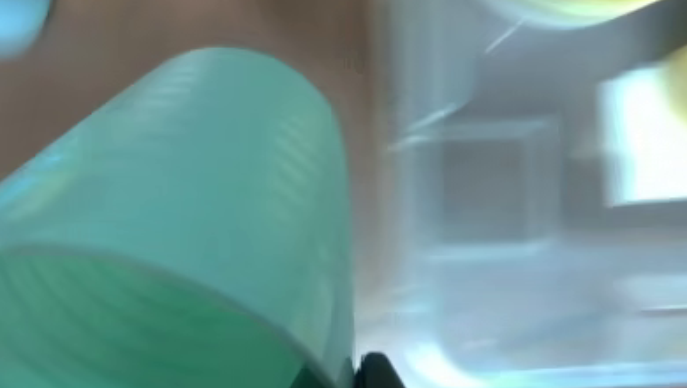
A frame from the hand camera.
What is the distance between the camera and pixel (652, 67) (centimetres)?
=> Somewhere near 32.6 cm.
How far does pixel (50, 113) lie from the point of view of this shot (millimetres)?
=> About 327 mm.
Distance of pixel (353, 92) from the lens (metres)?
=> About 0.328 m from the camera.
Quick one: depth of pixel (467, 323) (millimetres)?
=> Pixel (467, 323) sits about 342 mm away.
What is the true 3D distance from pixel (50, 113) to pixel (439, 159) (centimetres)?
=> I get 22.7 cm.
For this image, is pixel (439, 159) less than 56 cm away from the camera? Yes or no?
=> yes
